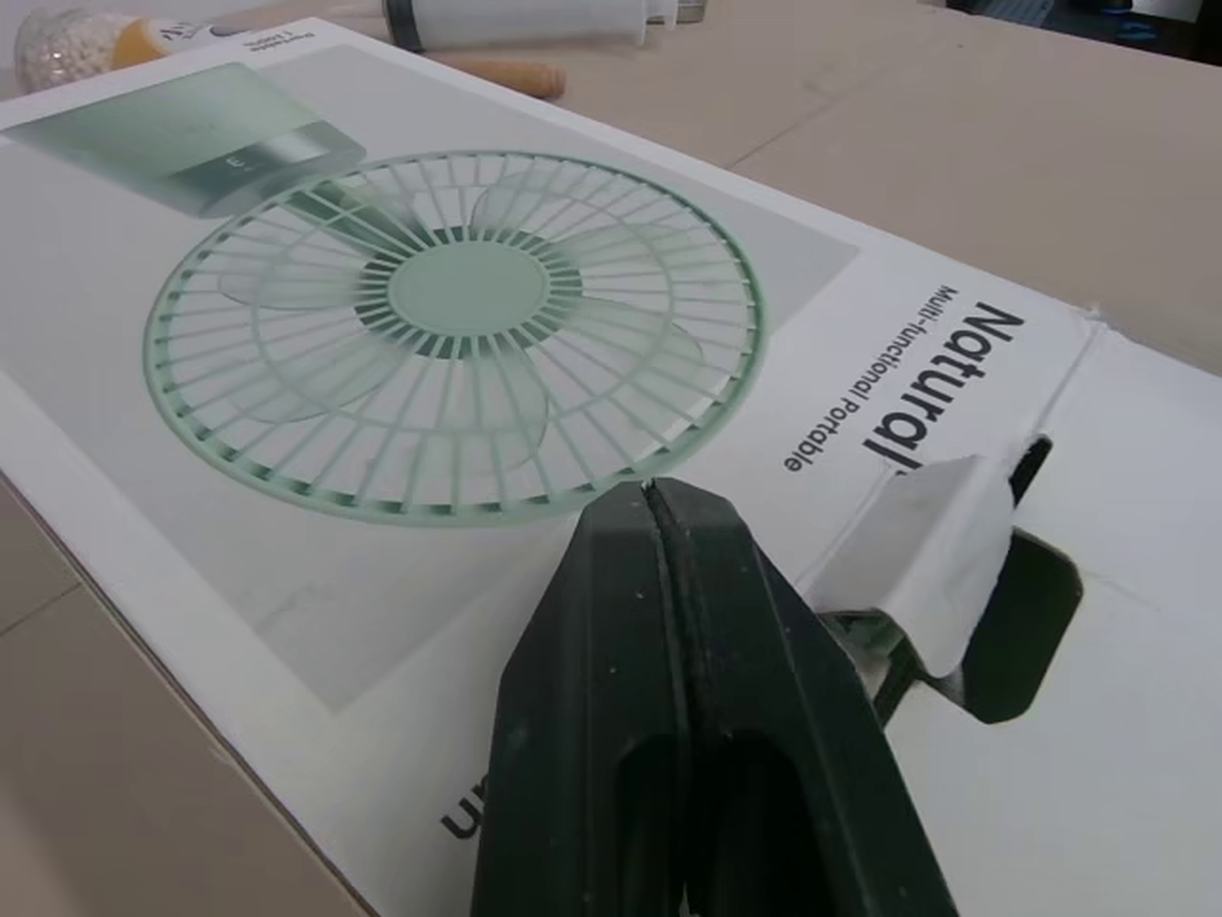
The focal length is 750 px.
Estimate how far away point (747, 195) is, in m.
0.17
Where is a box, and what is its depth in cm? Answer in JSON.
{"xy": [354, 310], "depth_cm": 14.3}
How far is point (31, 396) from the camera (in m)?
0.12
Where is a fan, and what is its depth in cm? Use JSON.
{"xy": [443, 339], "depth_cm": 13.8}
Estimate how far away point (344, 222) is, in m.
0.16
